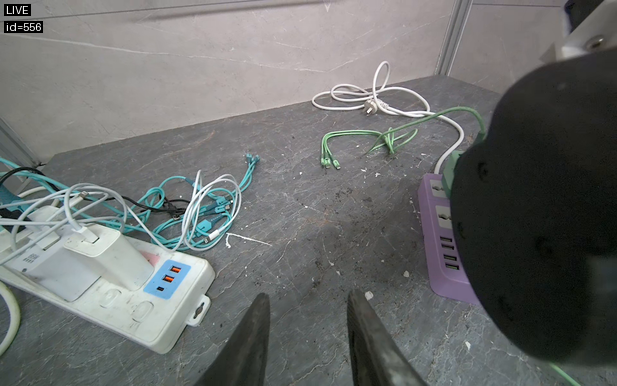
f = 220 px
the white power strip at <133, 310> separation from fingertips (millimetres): 201
